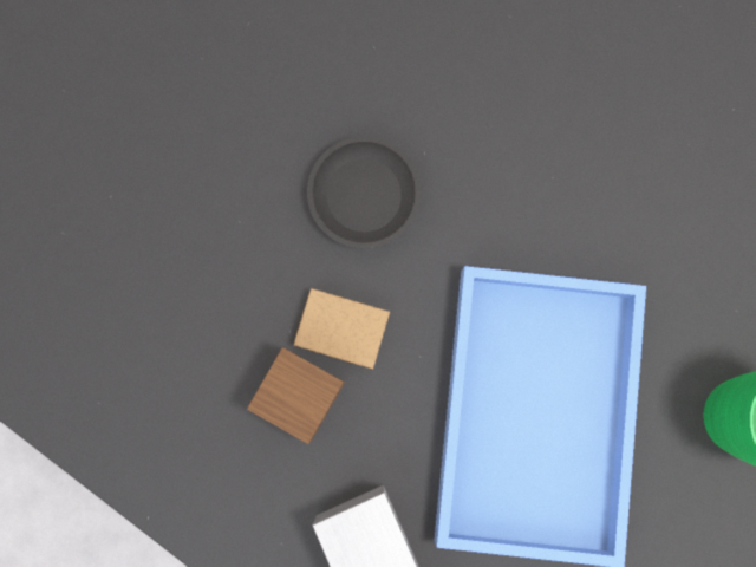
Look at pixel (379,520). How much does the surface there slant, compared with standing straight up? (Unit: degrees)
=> 90
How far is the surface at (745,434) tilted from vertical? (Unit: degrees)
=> 0
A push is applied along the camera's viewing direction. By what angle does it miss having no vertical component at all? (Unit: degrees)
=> 84
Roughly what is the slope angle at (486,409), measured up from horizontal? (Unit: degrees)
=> 0
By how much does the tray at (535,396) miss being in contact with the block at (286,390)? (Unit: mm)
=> 91
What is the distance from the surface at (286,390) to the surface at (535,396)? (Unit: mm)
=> 216
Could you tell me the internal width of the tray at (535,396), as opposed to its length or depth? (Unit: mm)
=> 137
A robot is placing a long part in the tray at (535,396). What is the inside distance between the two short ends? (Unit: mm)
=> 217
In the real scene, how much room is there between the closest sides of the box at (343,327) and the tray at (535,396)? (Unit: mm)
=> 59
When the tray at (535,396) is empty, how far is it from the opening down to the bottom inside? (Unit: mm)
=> 24
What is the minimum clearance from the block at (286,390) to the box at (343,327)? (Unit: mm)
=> 6
